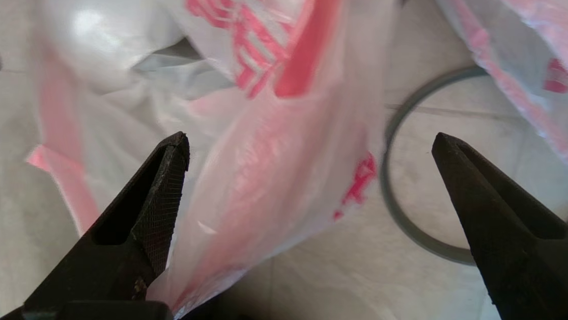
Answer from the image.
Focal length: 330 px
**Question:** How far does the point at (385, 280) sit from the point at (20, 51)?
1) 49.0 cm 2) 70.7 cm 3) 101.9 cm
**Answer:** 2

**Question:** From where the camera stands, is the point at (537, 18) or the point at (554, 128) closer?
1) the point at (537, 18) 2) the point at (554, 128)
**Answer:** 1

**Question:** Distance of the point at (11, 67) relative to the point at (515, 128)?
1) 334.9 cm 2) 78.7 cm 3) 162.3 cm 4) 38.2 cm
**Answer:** 2

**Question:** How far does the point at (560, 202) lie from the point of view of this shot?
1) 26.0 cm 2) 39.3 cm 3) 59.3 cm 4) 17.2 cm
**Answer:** 2

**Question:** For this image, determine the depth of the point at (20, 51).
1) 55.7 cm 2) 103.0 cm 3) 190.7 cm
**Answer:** 1

